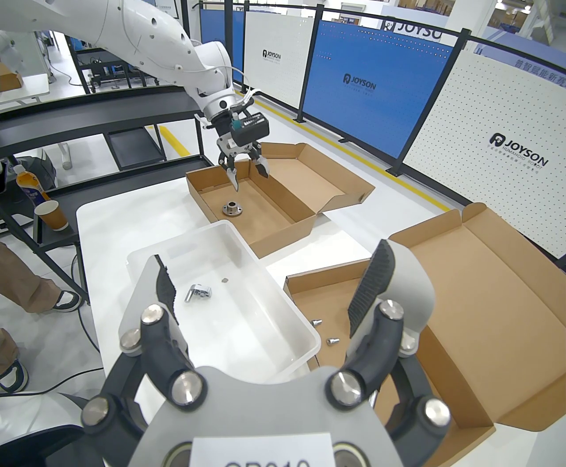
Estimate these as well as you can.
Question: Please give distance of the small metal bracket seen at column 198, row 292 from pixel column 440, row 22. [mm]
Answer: 2803

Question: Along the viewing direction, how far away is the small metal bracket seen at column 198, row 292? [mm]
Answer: 408

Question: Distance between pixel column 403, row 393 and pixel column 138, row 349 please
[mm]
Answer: 95

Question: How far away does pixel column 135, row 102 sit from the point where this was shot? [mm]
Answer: 803

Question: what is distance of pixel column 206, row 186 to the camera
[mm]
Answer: 647

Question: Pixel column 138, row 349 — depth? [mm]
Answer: 74

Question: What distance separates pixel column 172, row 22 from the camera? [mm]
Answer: 316

